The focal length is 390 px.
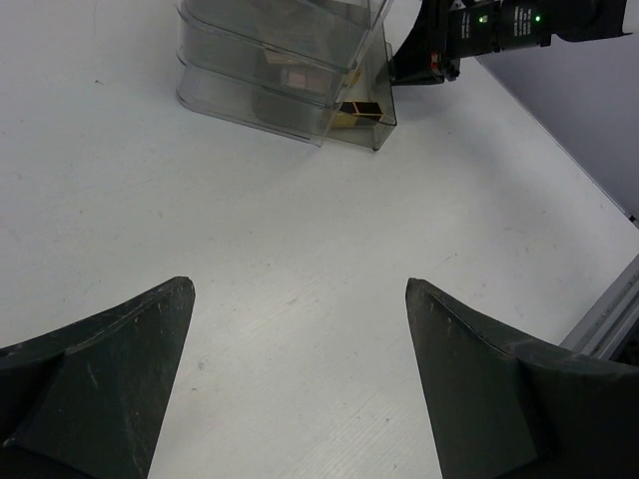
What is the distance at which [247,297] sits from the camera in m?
0.371

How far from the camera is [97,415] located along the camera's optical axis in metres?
0.087

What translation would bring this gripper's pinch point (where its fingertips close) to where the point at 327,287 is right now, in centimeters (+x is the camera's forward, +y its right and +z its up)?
(25.2, 2.2, -2.9)

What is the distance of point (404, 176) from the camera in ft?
1.655

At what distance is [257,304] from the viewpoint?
37.1 cm

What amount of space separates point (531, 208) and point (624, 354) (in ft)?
0.700

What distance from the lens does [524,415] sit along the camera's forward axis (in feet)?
0.214

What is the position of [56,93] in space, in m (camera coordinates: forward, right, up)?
(0.407, -0.268, 0.158)

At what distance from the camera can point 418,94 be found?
590 millimetres

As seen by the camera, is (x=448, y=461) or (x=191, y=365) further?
(x=191, y=365)

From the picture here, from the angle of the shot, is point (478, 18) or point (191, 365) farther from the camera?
point (478, 18)

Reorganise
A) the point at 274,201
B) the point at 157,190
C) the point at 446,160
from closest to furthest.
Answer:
the point at 157,190 < the point at 274,201 < the point at 446,160

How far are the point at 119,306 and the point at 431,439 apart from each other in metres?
0.345

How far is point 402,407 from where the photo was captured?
368mm

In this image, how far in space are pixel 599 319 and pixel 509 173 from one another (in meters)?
0.227

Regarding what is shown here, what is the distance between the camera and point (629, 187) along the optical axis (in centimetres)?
64.2

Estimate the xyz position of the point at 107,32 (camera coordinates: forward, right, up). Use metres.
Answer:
(0.463, -0.245, 0.252)

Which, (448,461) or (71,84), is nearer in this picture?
(448,461)

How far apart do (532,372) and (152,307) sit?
98 millimetres

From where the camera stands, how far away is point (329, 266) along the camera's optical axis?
1.355ft

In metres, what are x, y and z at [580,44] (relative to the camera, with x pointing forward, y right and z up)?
(0.612, 0.424, 0.314)

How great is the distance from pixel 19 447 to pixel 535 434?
3.42 inches

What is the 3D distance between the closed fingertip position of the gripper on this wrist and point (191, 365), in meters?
0.223

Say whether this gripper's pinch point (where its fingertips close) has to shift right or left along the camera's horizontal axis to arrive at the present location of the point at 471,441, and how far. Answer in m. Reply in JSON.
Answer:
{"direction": "right", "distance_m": 0.042}

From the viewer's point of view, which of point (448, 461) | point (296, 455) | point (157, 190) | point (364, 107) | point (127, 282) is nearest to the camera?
point (448, 461)

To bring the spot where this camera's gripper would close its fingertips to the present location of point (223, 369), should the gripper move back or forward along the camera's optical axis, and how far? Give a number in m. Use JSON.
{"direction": "forward", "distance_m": 0.187}

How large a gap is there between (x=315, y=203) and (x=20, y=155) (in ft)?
0.958
